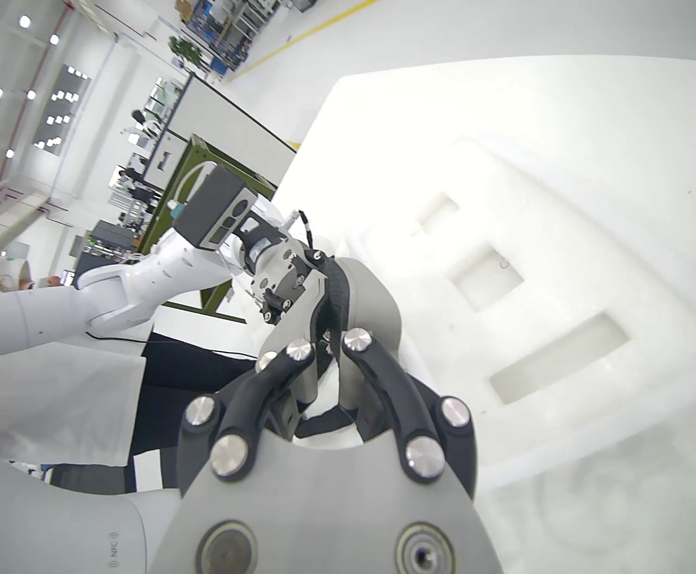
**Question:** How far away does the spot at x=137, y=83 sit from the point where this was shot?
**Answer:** 464.0 cm

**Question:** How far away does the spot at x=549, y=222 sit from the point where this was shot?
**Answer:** 20.3 cm

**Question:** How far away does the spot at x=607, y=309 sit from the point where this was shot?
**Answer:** 16.3 cm

